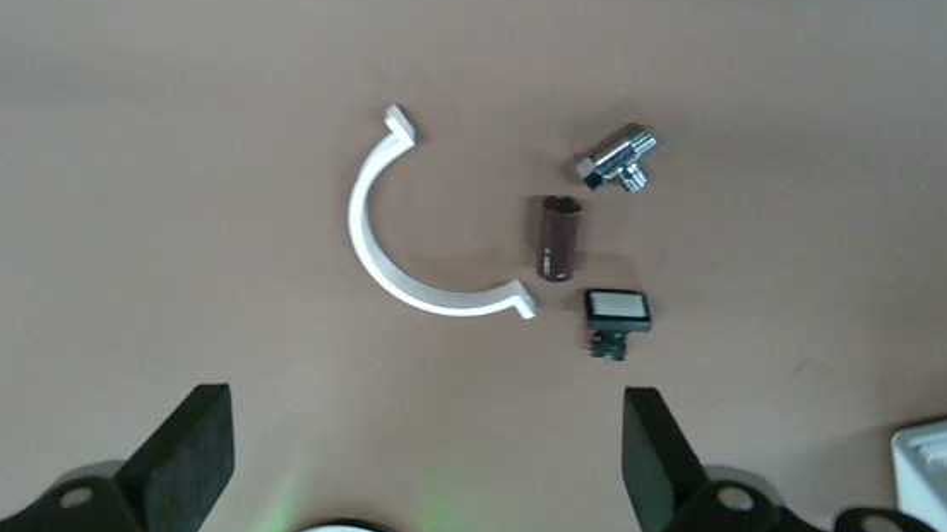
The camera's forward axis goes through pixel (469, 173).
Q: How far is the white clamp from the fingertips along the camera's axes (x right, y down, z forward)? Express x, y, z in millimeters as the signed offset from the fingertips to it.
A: (-2, 43, 372)
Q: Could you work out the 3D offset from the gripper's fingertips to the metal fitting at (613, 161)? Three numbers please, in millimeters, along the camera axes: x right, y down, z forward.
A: (114, -71, 315)
